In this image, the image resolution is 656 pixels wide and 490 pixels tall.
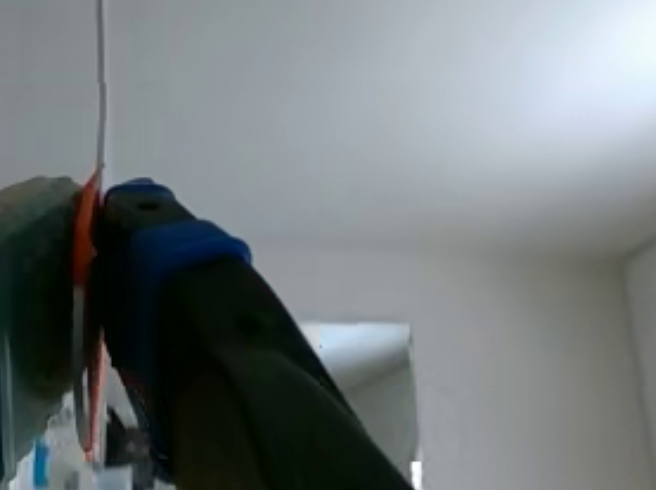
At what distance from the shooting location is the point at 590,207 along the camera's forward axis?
2565 mm

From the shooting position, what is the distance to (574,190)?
245.5 cm

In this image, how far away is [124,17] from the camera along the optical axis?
1613 millimetres

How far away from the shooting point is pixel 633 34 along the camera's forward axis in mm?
1786

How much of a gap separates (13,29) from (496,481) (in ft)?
5.980

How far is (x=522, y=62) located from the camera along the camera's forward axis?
185.4 centimetres

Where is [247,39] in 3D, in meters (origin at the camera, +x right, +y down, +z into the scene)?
(-0.152, -0.384, 1.712)

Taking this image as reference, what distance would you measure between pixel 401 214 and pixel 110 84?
3.221 ft

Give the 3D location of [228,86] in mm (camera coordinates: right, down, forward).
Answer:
(-204, -323, 1871)

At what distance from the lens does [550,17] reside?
1716 millimetres

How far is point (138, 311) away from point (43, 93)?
1.857 meters

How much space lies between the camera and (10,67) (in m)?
1.740

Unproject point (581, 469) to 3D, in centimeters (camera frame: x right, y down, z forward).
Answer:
(69.2, 62.4, 275.7)

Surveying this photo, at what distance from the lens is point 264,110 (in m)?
1.968

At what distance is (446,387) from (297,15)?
56.00 inches

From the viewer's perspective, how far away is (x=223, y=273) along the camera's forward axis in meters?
0.099
